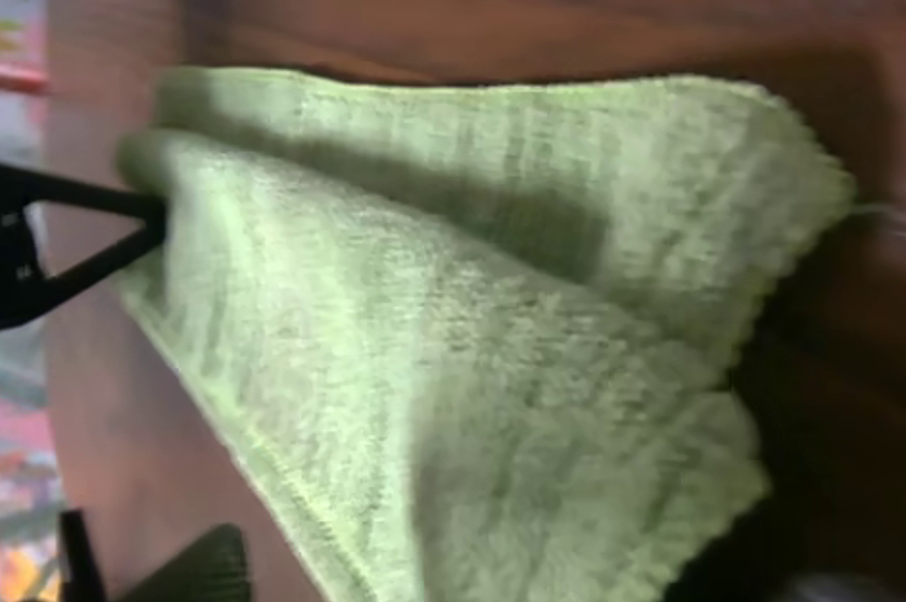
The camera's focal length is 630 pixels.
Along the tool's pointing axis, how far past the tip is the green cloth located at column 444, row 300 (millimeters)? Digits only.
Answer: 15
